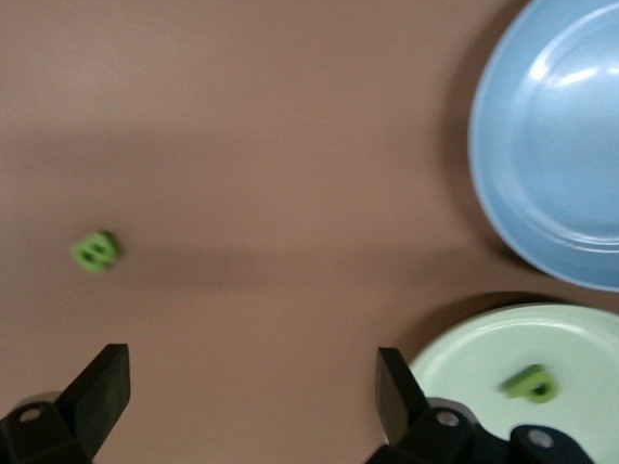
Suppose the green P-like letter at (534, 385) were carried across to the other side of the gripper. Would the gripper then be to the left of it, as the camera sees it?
no
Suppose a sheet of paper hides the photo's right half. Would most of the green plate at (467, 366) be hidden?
yes
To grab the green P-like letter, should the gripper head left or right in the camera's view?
right
